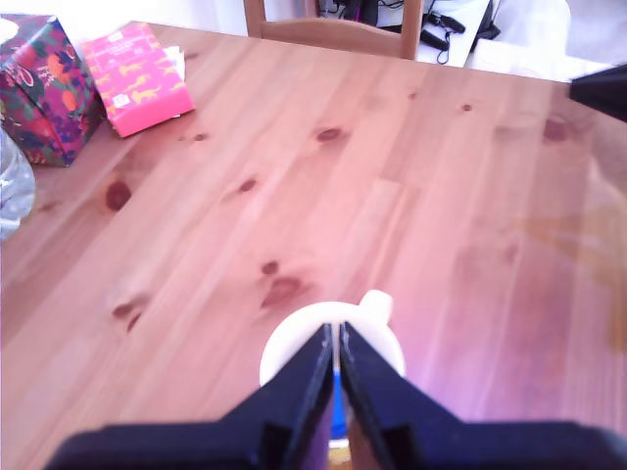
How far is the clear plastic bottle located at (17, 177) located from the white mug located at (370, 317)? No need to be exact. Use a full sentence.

The direct distance between the clear plastic bottle located at (17, 177) and the white mug located at (370, 317) works out to 39 cm.

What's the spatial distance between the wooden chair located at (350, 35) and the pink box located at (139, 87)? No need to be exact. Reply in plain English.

Straight-line distance, the wooden chair located at (350, 35) to the pink box located at (139, 87): 44 cm.

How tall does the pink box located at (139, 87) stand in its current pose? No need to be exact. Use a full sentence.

As it sits, the pink box located at (139, 87) is 4 cm tall.

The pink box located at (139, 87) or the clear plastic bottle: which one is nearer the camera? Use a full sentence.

Of the two, the pink box located at (139, 87) and the clear plastic bottle, the one nearest the camera is the clear plastic bottle.

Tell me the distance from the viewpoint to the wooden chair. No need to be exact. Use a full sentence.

Seen from the camera, the wooden chair lies at a depth of 81 cm.

